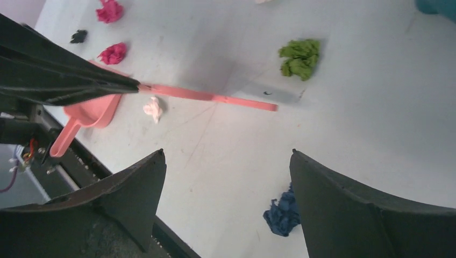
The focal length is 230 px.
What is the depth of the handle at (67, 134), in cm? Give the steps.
Physical span: about 8.3 cm
Opposite edges: (53, 156), (77, 120)
Span in the image = sqrt((77 - 53)^2 + (156 - 120)^2) = 43 px
Distance from the camera = focal length * physical span / span in the image = 230 * 8.3 / 43 = 44.4 cm
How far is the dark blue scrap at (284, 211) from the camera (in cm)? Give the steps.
Physical span: about 3.9 cm
Opposite edges: (274, 199), (296, 224)
Span in the image = sqrt((296 - 274)^2 + (224 - 199)^2) = 33 px
Distance from the camera = focal length * physical span / span in the image = 230 * 3.9 / 33 = 27.2 cm
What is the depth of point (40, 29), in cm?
65.0
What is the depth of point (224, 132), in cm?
34.3
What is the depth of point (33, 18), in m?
0.698
